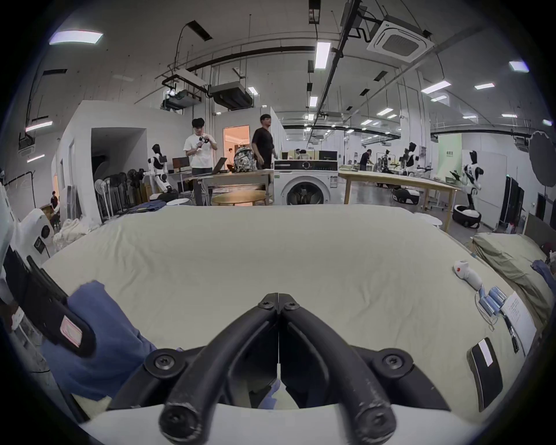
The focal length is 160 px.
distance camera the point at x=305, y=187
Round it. Approximately 1.5 m.
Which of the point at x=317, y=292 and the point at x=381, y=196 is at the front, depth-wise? The point at x=317, y=292.
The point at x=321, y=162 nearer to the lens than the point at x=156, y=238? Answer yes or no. No.
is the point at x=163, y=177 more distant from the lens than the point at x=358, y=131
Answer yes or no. No.
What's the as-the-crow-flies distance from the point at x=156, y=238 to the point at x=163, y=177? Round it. Approximately 3.6 m.
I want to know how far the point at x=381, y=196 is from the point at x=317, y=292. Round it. Approximately 5.1 m.
